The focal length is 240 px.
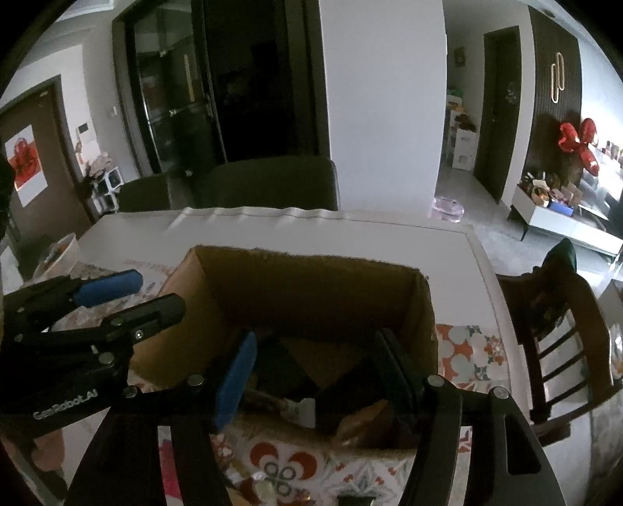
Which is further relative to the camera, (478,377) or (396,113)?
(396,113)

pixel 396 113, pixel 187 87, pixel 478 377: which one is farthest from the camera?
pixel 187 87

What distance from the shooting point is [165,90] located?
1077 millimetres

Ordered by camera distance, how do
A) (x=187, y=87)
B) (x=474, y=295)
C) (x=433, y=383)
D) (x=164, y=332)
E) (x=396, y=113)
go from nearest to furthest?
(x=433, y=383) < (x=164, y=332) < (x=474, y=295) < (x=396, y=113) < (x=187, y=87)

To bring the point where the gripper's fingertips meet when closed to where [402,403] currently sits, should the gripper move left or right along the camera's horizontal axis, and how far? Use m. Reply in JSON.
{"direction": "right", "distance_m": 0.030}

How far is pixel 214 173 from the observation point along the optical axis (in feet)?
1.98

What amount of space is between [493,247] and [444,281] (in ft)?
5.47

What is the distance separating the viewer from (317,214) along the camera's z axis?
548mm

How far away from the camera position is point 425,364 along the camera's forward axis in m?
0.14

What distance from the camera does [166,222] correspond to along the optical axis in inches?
24.03

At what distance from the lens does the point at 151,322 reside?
0.323ft

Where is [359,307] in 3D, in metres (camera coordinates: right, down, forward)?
(0.044, 0.039, 0.232)

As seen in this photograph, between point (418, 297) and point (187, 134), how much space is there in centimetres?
178.5

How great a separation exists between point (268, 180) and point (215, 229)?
0.19 m

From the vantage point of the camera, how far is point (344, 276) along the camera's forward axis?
20.9 centimetres

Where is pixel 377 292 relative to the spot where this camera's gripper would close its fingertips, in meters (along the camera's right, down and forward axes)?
(0.055, -0.015, 0.083)

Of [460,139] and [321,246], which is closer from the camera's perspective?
[321,246]

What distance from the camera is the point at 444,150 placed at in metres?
2.81

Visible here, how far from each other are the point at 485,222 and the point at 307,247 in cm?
209.2

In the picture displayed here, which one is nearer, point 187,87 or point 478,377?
point 478,377

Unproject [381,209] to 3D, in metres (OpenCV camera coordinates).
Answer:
(0.390, -0.346, 1.346)

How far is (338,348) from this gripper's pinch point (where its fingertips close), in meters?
0.17

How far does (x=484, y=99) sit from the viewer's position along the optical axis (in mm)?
1858

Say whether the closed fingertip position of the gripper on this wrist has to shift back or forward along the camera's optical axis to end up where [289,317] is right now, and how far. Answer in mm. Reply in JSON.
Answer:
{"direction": "forward", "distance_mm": 142}

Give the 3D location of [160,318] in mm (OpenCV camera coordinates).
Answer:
(-82, 27, 106)

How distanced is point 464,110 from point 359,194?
9.495ft

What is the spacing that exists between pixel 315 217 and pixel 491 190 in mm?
2718
